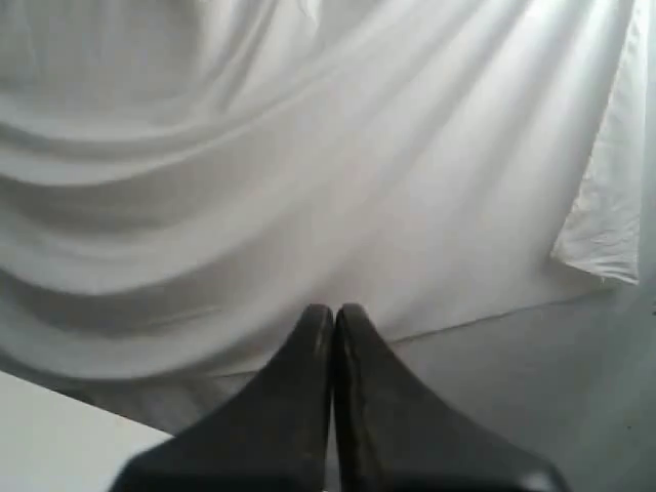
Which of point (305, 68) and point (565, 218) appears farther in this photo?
point (305, 68)

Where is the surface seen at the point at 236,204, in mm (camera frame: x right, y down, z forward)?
(-224, -51, 1238)

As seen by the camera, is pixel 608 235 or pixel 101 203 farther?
pixel 101 203

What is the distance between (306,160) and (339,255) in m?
0.231

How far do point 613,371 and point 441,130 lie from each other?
575mm

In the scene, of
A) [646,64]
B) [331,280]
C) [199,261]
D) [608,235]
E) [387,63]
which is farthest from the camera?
[199,261]

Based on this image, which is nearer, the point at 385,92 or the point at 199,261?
the point at 385,92

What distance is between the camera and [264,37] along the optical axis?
1090 millimetres

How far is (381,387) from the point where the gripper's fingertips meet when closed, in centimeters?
4.3

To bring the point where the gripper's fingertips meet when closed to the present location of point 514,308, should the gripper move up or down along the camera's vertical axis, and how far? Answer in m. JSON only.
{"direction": "down", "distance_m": 0.133}

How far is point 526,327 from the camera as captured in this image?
104.2 centimetres

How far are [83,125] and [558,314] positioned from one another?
1167 mm

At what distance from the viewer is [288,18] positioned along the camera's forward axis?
1.068m

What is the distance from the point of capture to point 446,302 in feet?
3.565

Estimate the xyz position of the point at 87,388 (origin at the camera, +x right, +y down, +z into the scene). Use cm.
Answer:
(-75.4, 51.5, 160.1)

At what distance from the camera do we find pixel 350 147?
1080 mm

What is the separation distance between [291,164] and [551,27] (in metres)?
0.578

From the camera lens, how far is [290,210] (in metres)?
1.184

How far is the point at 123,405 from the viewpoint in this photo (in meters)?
1.586

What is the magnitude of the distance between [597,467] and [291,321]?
72.5 cm

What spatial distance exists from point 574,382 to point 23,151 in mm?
1420

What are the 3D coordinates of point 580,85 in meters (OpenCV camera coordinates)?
(0.440, -0.243, 0.887)

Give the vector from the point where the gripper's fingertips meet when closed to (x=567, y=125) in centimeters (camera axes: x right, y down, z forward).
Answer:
(42.3, -21.0, 78.2)

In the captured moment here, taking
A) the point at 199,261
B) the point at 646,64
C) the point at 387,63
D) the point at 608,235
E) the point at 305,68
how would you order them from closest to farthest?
the point at 646,64 < the point at 608,235 < the point at 387,63 < the point at 305,68 < the point at 199,261

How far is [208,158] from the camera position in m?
1.230

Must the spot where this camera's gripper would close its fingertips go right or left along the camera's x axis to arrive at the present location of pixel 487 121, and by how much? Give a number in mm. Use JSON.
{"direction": "right", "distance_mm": 299}

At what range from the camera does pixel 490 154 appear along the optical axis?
38.10 inches
